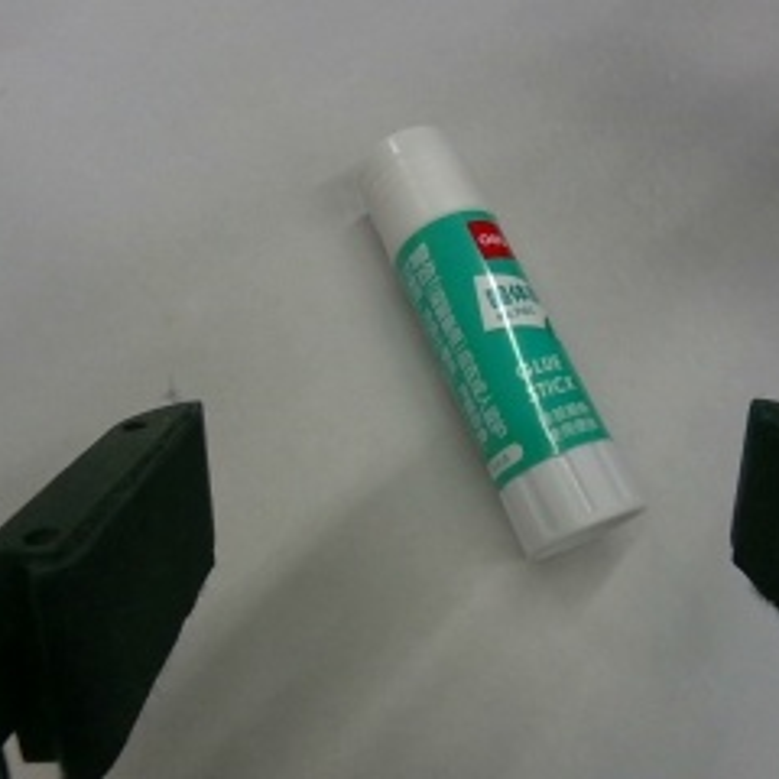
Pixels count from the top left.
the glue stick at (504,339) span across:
24 mm
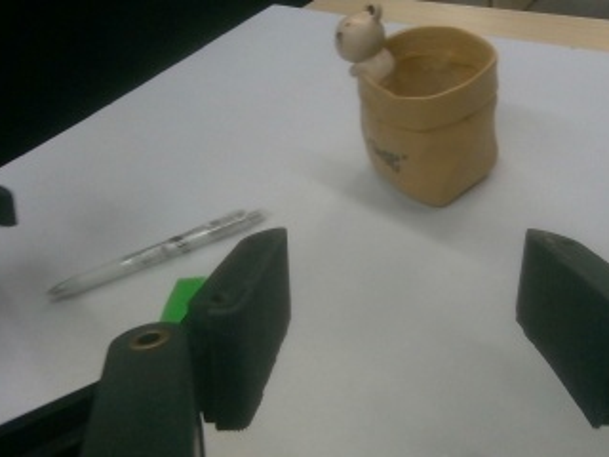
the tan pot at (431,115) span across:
72 mm
